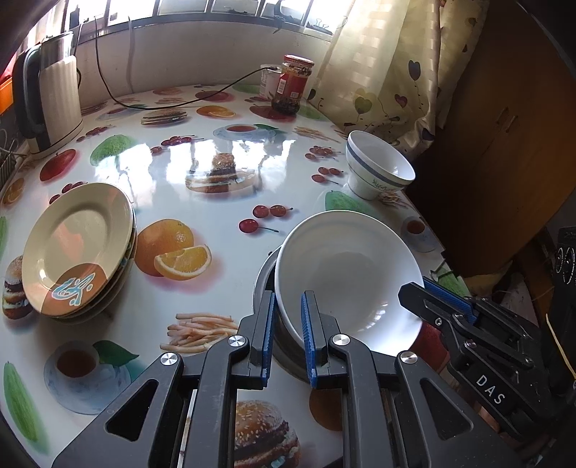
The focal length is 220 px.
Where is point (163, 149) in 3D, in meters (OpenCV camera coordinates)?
(-0.183, -0.137, 0.271)

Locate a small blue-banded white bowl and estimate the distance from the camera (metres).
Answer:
(378, 169), 0.243 metres

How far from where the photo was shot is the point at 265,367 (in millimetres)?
72

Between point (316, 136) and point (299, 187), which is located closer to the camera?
point (299, 187)

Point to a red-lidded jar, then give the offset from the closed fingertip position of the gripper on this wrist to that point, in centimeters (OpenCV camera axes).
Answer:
(293,86), offset (1.6, -35.9, 25.2)

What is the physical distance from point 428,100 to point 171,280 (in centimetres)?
67.3

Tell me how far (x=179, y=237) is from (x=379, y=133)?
0.628 m

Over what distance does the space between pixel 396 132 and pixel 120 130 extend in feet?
2.387

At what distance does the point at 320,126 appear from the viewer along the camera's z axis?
437mm

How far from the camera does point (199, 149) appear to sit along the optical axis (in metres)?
0.288

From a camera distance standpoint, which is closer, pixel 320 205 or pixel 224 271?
pixel 224 271

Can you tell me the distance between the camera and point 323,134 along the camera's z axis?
0.413 m

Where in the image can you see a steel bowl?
(265, 277)

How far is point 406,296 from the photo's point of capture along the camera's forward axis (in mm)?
135

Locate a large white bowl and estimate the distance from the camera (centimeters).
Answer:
(346, 274), 16.1 centimeters

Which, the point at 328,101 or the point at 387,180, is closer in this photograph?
the point at 387,180

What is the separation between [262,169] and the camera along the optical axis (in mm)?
294

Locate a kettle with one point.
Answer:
(50, 104)

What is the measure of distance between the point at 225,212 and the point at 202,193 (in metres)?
0.041

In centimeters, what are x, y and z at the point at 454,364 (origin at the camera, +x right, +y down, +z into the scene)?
(8.5, 6.2, 7.5)

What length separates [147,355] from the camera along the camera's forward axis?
133 millimetres

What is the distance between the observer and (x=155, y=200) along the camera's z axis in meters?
0.218
